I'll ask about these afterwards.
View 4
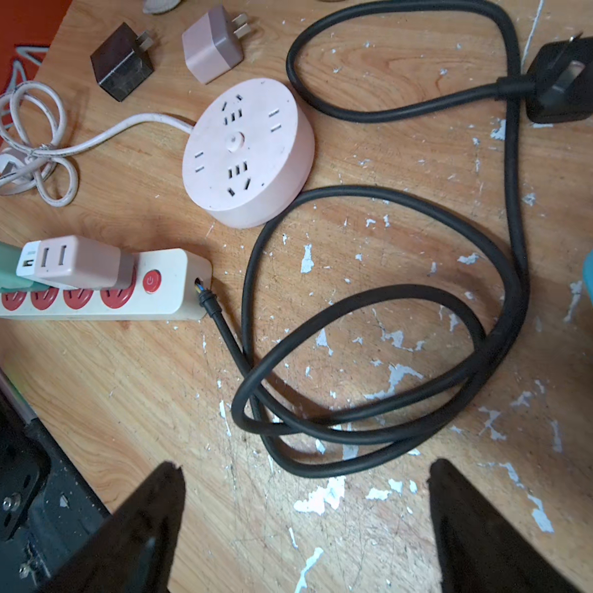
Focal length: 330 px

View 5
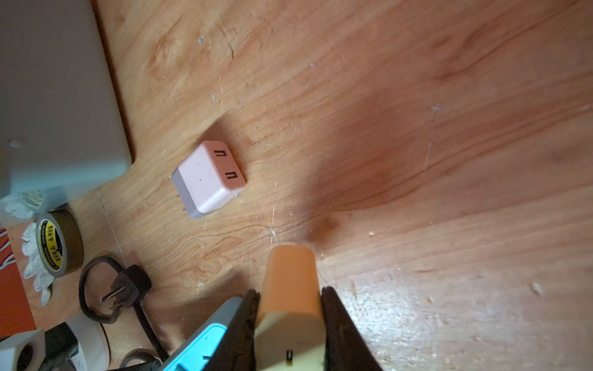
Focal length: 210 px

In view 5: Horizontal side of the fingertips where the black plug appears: left
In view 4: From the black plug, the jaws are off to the left as seen in the photo.
